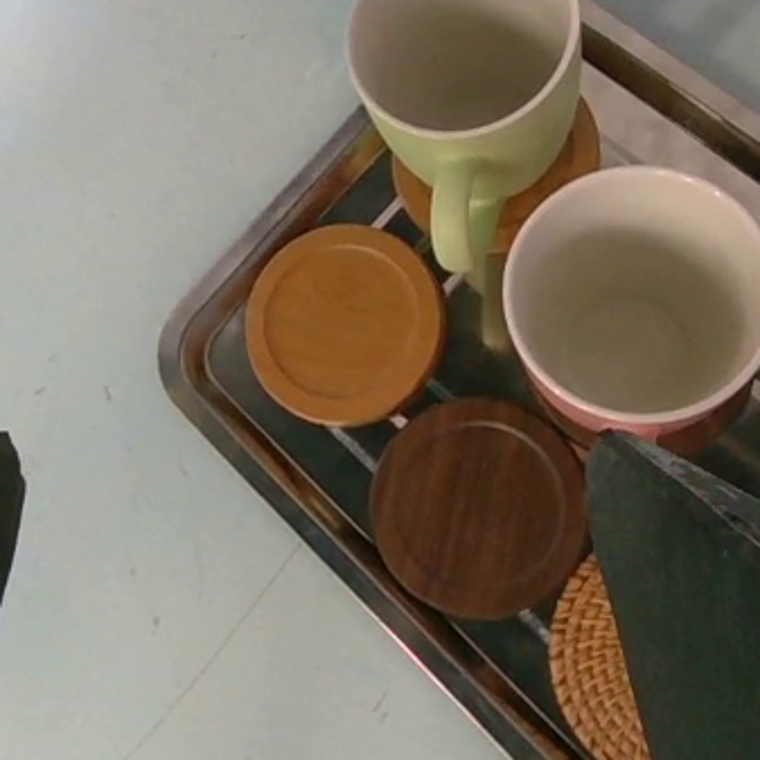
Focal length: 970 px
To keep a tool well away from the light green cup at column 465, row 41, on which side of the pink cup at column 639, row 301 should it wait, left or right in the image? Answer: Right
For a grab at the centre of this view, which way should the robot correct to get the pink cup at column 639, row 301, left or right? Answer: Right
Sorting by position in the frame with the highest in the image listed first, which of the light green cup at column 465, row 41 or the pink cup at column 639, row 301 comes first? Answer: The light green cup
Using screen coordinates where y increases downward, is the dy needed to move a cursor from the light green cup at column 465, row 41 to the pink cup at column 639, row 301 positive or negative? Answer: Positive
